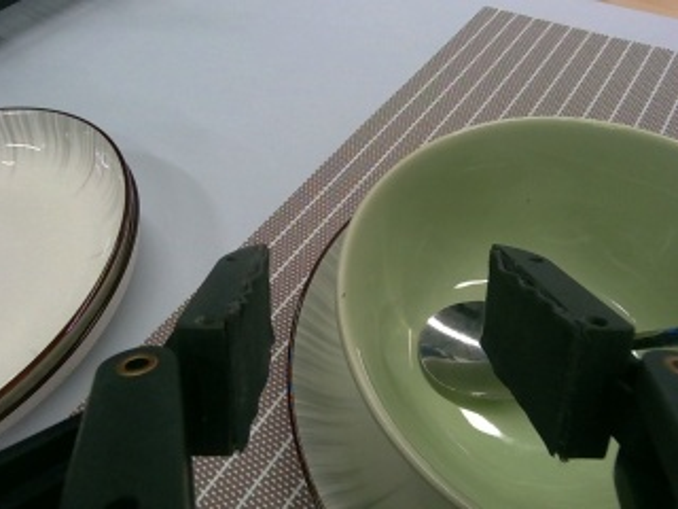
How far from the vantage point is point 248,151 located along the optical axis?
0.258m

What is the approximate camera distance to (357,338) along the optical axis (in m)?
0.110

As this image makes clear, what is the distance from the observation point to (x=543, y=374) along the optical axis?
0.077 metres

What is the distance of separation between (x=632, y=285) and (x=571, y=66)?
0.184 meters

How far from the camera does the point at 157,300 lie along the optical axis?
0.204m

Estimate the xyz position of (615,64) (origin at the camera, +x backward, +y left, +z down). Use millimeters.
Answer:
(-280, -169, -116)

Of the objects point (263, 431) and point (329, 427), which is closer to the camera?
point (329, 427)

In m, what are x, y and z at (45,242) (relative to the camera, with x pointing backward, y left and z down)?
(-0.213, 0.137, -0.005)

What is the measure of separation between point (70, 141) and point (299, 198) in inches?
4.61

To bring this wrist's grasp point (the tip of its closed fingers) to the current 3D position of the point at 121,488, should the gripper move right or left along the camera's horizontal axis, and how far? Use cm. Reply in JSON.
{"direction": "left", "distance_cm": 3.1}

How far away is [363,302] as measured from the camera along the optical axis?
0.130m

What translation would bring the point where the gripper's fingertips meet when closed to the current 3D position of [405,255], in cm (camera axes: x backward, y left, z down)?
(-4.2, -1.4, -0.6)

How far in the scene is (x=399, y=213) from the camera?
5.63 inches

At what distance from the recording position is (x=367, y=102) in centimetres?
27.5

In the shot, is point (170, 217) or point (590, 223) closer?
point (590, 223)

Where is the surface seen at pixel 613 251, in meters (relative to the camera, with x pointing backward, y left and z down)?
(-0.158, -0.094, -0.001)

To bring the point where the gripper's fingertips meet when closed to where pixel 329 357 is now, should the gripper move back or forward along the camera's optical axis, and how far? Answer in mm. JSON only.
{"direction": "forward", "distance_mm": 42}

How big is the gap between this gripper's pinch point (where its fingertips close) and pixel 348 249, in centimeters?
1.4

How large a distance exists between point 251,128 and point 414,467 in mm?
225

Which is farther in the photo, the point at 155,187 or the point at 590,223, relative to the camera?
the point at 155,187

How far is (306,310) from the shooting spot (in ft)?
0.520

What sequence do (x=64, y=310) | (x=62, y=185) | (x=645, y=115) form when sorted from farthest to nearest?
1. (x=645, y=115)
2. (x=62, y=185)
3. (x=64, y=310)

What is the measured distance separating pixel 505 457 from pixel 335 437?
0.181 feet

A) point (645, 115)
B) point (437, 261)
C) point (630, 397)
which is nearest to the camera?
point (630, 397)

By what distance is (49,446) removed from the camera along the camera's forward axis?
0.063 m

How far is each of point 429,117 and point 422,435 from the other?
184 mm
